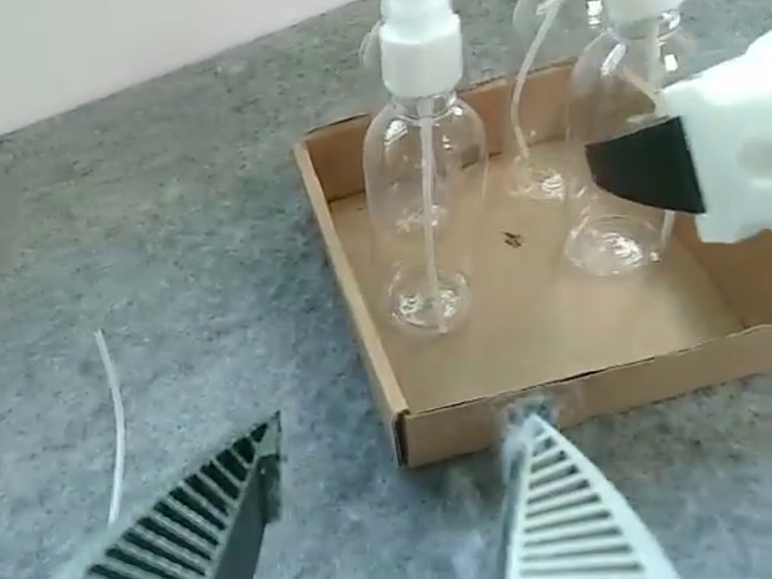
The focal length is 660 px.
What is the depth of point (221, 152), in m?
0.369
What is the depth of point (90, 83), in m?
0.420
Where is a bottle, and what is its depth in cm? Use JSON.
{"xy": [423, 146], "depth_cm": 21.1}
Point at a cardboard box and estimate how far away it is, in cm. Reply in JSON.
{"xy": [606, 345], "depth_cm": 25.8}
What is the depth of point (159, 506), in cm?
10.4
